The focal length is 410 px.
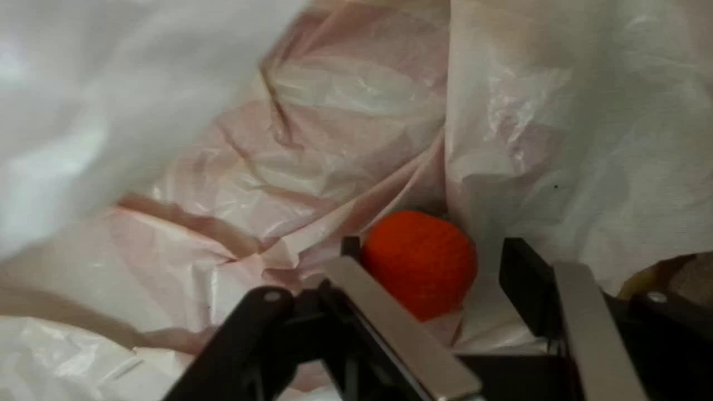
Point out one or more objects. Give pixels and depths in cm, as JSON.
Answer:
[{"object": "orange fruit", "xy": [420, 262], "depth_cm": 14.0}]

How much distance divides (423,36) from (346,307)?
114 mm

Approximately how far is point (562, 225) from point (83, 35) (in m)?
0.205

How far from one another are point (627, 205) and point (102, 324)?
0.236 m

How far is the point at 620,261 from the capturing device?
0.530 feet

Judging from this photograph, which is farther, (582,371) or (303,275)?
(303,275)

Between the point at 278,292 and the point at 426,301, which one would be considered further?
the point at 426,301

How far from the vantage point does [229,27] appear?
167 millimetres

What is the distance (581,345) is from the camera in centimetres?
8.9

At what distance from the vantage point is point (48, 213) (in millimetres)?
184

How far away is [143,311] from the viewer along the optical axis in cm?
19.2

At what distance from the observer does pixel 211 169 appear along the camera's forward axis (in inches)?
7.00

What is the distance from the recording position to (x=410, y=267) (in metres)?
0.140

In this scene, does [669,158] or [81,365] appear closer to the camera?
[669,158]

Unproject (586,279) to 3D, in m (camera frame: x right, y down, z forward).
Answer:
(0.066, 0.023, 0.119)

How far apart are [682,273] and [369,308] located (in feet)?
0.481

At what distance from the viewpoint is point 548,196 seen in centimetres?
16.0

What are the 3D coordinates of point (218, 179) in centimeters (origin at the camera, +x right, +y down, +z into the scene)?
(-6.1, -1.0, 17.7)
